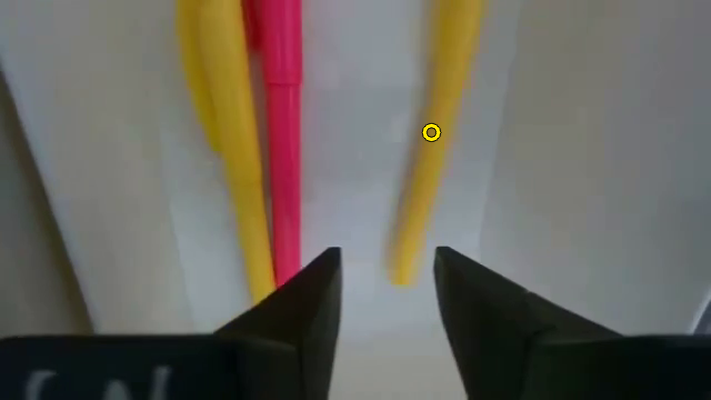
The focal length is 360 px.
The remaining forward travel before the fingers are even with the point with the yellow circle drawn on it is 3.0cm.
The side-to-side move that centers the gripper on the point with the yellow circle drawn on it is 1.5cm right.
